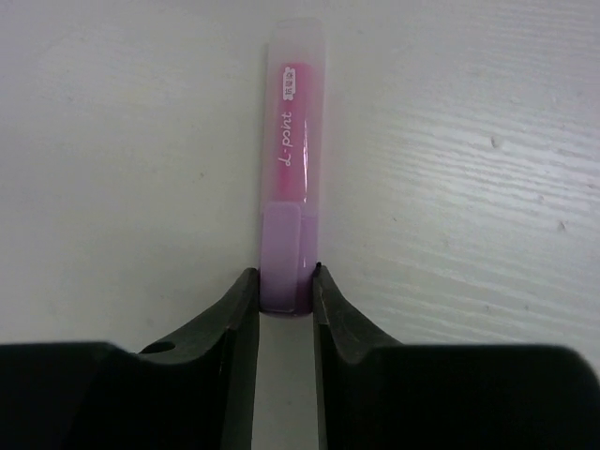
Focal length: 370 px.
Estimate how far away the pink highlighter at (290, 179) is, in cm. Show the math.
True size ≈ 12.0 cm
Endpoints: (285, 314), (297, 19)
Size in the image = sqrt((297 - 285)^2 + (314 - 19)^2) = 295 px
Depth = focal length * true size / size in the image = 370 * 12.0 / 295 = 15.1 cm
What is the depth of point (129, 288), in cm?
16.2
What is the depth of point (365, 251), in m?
0.148
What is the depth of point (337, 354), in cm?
6.3
